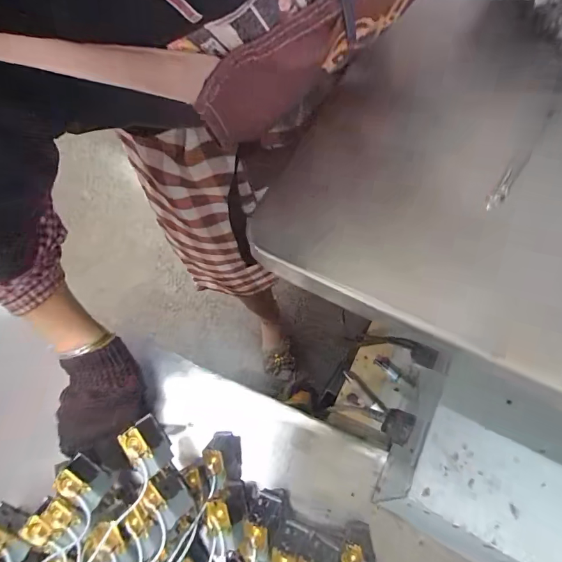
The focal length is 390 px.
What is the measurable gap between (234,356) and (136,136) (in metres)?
0.905

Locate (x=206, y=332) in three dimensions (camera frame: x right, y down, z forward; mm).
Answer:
(-240, 166, 1263)

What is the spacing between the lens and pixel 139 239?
1.348m

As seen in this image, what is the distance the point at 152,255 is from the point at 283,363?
1.968 feet

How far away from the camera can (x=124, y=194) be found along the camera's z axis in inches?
53.04

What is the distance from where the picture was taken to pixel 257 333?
1219 mm

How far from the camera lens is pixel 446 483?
32.5 centimetres

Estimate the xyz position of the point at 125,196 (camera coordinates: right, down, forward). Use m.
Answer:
(-0.537, -0.292, 1.350)

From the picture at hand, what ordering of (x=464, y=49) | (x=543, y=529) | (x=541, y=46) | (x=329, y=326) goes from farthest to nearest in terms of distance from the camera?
(x=329, y=326) → (x=464, y=49) → (x=541, y=46) → (x=543, y=529)

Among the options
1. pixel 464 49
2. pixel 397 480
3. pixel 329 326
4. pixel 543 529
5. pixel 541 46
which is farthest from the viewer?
pixel 329 326

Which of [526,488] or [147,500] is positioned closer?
[526,488]

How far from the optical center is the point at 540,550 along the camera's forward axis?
30.3cm

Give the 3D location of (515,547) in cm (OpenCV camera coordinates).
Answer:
(18.1, 20.6, 30.2)

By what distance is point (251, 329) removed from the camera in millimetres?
1227

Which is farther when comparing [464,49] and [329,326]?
[329,326]

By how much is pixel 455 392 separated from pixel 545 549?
12.9 cm

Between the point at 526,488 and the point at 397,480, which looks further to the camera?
the point at 397,480

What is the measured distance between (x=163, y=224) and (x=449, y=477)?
1.510 feet

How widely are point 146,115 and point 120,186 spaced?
120.1cm

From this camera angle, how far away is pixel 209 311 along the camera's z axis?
4.238 ft

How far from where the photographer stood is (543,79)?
34.7cm

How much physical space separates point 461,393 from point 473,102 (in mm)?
282

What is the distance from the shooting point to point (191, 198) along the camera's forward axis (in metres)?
0.453
